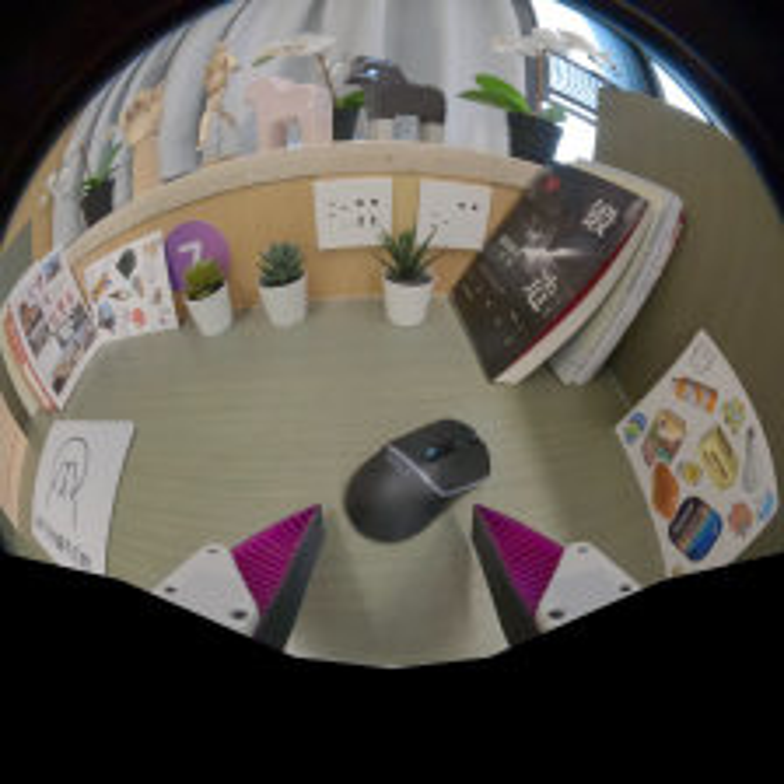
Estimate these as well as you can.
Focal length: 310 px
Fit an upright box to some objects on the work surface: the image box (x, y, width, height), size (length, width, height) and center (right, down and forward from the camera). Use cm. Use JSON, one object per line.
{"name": "black computer mouse", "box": [343, 420, 147, 122], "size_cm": [10.3, 5.2, 4.0], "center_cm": [2.0, 5.9, 19.7]}

